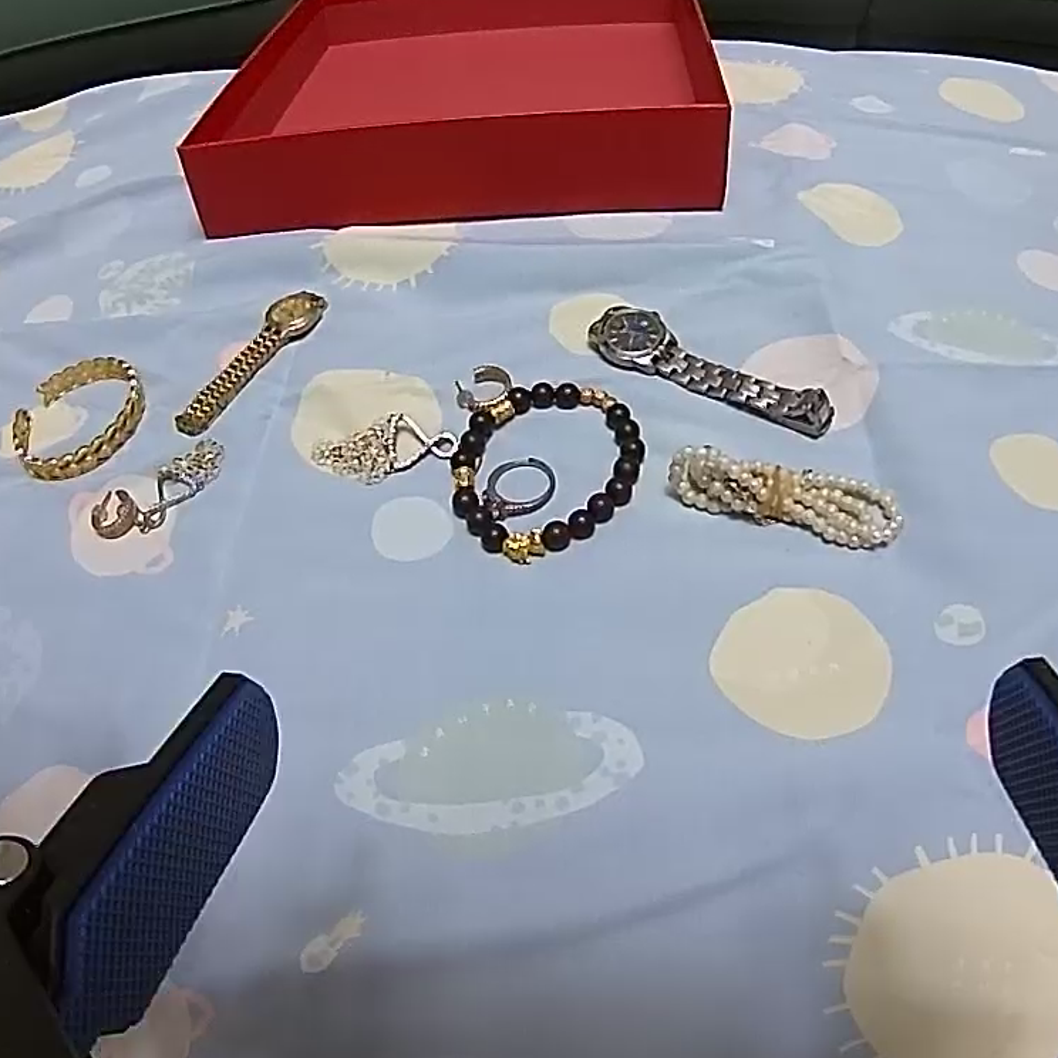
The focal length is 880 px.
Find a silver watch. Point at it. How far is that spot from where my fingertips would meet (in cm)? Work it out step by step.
Where the fingertips would meet: at (632, 656), depth ~ 12.9 cm
Silver watch: at (627, 336), depth ~ 30.7 cm
Forward = object depth - fingertip depth = 30.7 - 12.9 = 17.8 cm
Right of the fingertips ~ 0.0 cm
Down from the fingertips ~ -6.4 cm
Total distance = sqrt(forward**2 + right**2 + down**2) = sqrt(17.8**2 + 0.0**2 + (-6.4)**2) = 18.9 cm
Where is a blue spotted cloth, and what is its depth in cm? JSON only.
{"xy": [636, 971], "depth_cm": 16.5}
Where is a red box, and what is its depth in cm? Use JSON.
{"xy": [494, 86], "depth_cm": 47.3}
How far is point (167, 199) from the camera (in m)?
0.402
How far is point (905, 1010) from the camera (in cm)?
15.4
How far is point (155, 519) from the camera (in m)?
0.258
